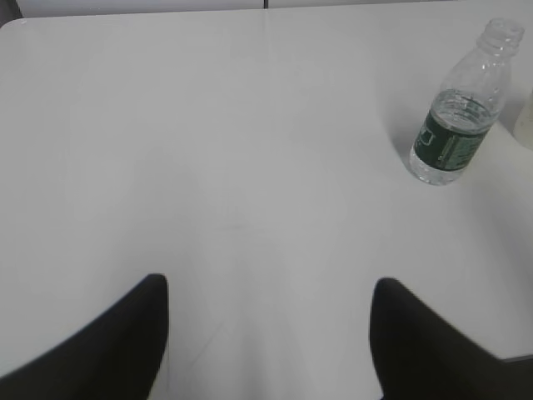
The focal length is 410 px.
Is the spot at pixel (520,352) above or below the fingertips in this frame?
The spot at pixel (520,352) appears below the fingertips in the frame.
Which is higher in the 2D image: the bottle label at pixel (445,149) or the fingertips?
The bottle label at pixel (445,149) is higher in the 2D image.
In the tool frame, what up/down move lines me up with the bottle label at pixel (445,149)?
Move 3.8 cm down.
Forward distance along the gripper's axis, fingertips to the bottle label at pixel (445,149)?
Close to 28.7 cm.
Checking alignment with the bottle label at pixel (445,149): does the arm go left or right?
I'd say right.
